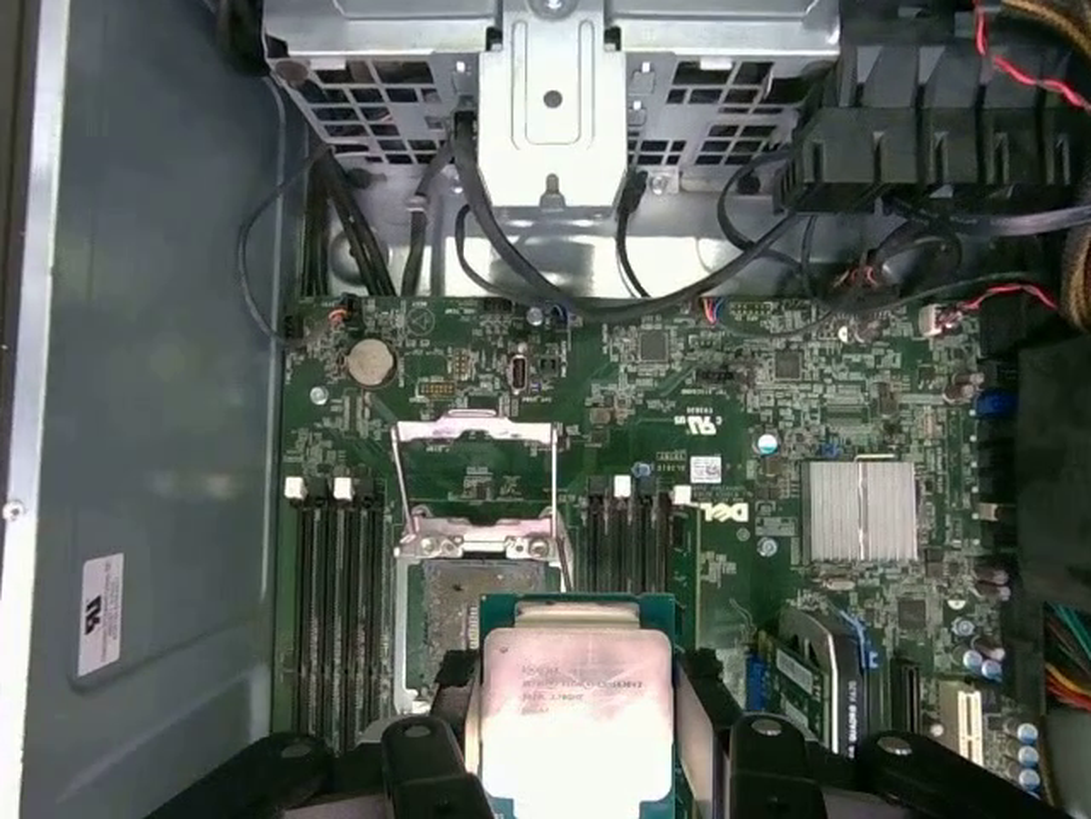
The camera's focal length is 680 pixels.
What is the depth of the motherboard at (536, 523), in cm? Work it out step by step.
Actual span ≈ 30.1 cm
Endpoints: (281, 513), (981, 543)
Span in pixels = √((981 - 281)² + (543 - 513)²) = 701 px
Depth = focal length × actual span / span in pixels = 680 × 30.1 / 701 = 29.2 cm
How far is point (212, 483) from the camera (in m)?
0.24
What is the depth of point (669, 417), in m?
0.29
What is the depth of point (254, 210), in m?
0.27
